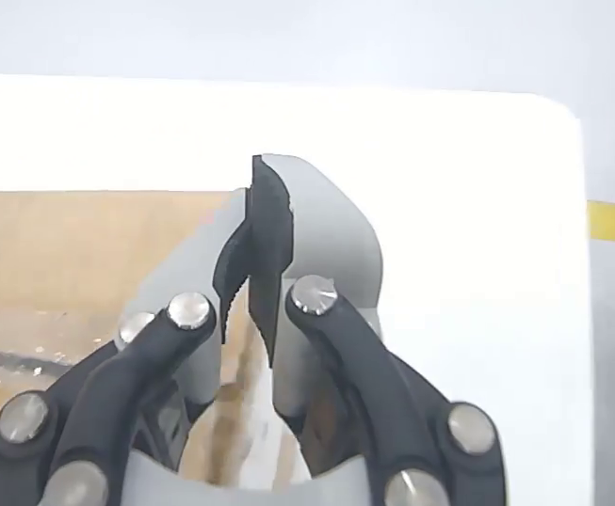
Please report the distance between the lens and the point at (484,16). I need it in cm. Its depth is about 145.3 cm.
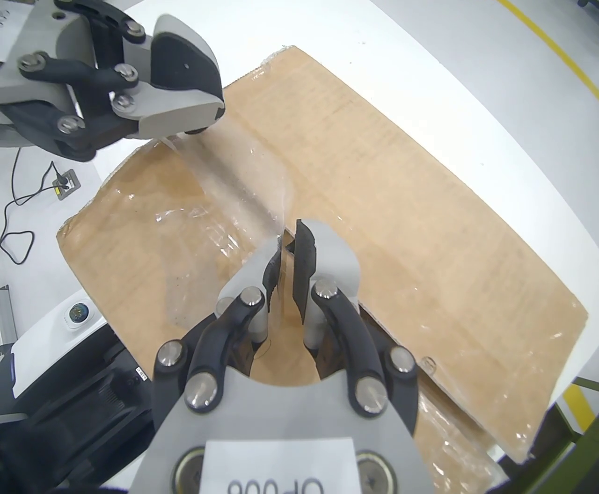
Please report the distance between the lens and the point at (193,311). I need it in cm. Its depth is about 14.1 cm.
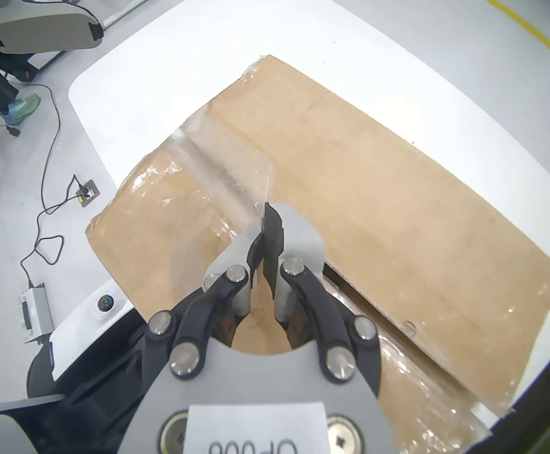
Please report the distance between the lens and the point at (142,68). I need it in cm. Its depth is about 43.2 cm.
